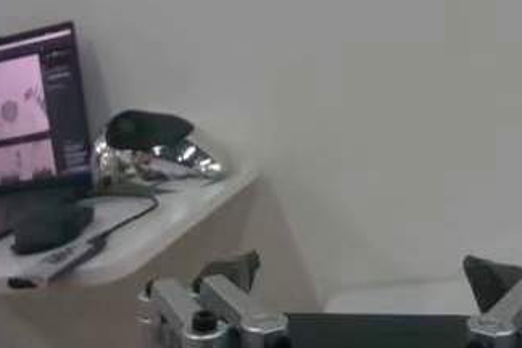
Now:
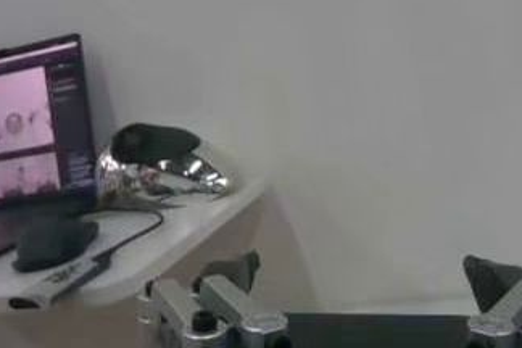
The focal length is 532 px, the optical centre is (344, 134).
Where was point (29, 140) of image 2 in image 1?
[25, 128]
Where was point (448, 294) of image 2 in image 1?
[439, 277]
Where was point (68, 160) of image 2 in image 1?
[63, 147]
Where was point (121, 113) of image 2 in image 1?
[116, 100]
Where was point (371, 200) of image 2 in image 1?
[362, 185]
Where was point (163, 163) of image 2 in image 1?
[157, 149]
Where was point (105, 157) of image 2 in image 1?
[100, 143]
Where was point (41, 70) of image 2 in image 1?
[35, 57]
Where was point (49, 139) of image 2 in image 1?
[44, 126]
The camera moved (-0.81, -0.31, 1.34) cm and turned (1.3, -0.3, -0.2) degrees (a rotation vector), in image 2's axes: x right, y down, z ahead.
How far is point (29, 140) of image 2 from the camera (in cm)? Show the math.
In image 1: (25, 128)
Lens distortion: small
Corrected for the turn = (25, 128) rotated by (-1.3, 0.3, 0.2) degrees = (29, 139)
Shift in y = 139 - 140 = -1 px, too small to triangulate
Estimated depth ≈ 81.2 cm
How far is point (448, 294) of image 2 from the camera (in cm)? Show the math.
In image 1: (439, 277)
Lens distortion: small
Corrected for the turn = (439, 277) rotated by (-1.3, 0.3, 0.2) degrees = (442, 291)
Shift in x = 442 - 448 = -6 px, too small to triangulate
Estimated depth ≈ 73.7 cm
